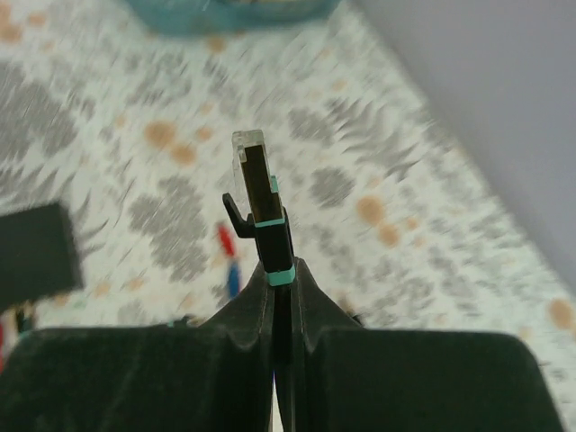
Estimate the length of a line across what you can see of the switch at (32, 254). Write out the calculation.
Actual span ~ 9.7 cm
Endpoints: (20, 210), (44, 297)
Span in pixels = sqrt((44 - 20)**2 + (297 - 210)**2) = 90 px
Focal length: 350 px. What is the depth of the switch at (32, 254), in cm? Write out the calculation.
Depth = focal length * actual span / span in pixels = 350 * 9.7 / 90 = 37.7 cm
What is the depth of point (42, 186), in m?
0.407
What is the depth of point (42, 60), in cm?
45.1
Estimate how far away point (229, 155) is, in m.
0.455
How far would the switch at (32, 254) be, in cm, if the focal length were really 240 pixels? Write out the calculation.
Depth = focal length * actual span / span in pixels = 240 * 9.7 / 90 = 25.9 cm
